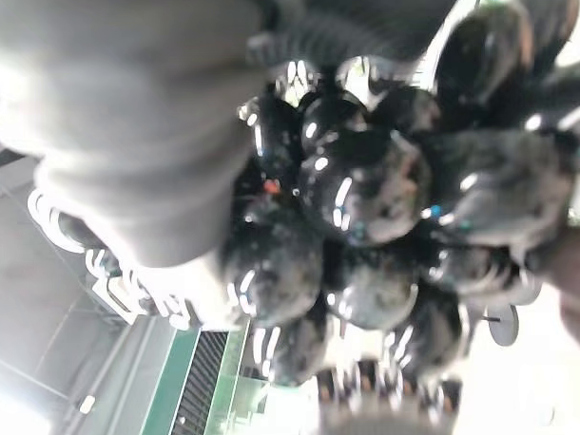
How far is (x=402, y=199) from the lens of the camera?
0.06 meters

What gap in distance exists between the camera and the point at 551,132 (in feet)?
0.23

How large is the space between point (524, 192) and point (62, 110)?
0.09 metres

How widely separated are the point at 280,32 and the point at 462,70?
0.157 feet

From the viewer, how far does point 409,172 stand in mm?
65

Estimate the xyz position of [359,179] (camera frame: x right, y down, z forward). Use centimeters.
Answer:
(1.5, -0.8, 6.4)

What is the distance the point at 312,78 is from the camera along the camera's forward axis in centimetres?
9.8

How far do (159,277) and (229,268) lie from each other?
1.9 cm

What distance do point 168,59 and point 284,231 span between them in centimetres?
4.1

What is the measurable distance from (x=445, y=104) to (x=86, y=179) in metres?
0.09

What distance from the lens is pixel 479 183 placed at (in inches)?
2.51

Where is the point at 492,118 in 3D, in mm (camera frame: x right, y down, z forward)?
(52, -26, 81)

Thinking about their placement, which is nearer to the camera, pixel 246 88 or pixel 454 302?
pixel 246 88

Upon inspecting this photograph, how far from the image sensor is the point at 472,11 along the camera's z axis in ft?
0.25

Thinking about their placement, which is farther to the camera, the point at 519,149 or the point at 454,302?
the point at 454,302

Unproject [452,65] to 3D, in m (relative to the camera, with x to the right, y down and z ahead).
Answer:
(0.041, -0.039, 0.080)

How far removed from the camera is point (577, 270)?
71 millimetres

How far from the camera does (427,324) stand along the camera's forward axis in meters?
0.09

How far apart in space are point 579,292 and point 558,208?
23 mm

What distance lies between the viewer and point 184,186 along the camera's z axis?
60 mm
